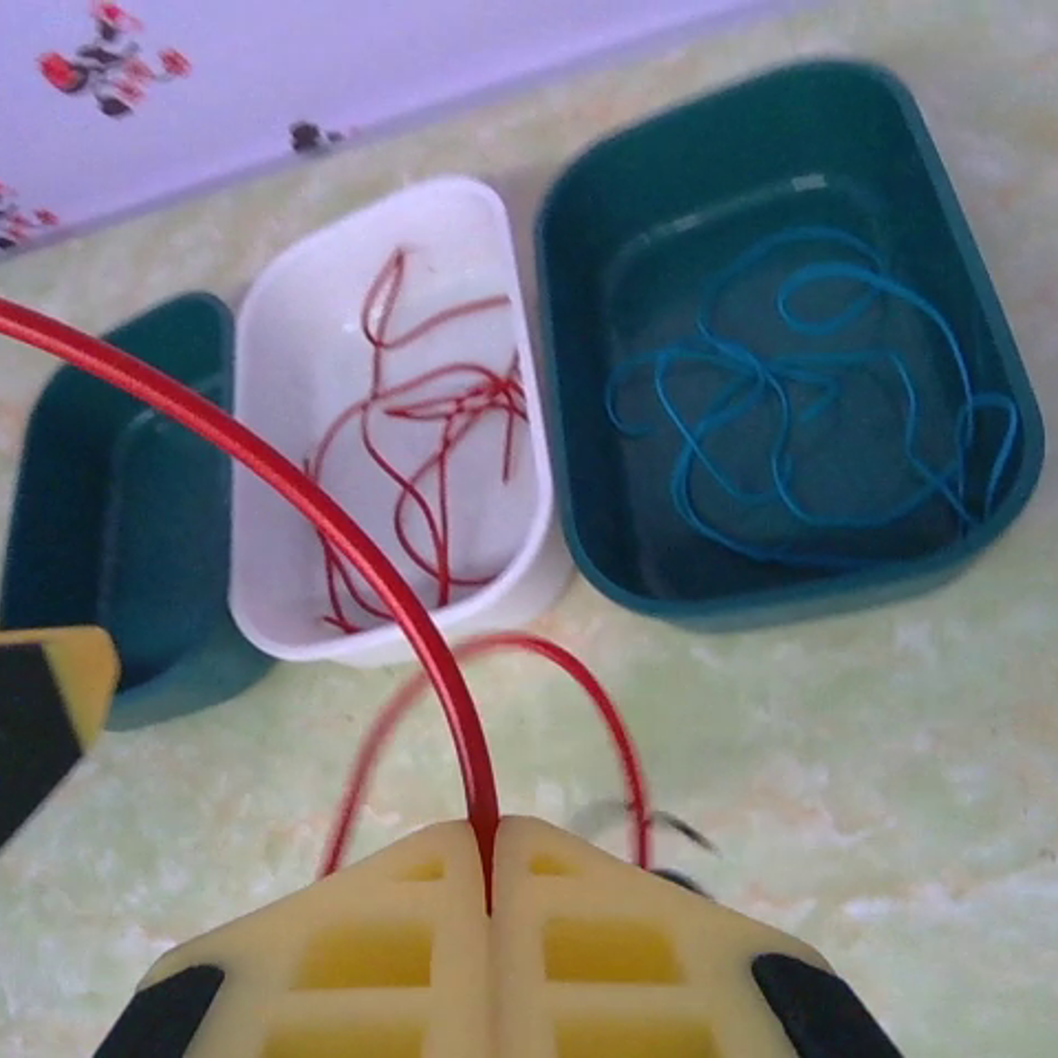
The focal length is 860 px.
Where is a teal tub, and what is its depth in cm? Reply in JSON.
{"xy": [995, 378], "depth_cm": 29.3}
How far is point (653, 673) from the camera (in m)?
0.365
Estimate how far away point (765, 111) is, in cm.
38.7
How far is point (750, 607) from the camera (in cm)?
29.3
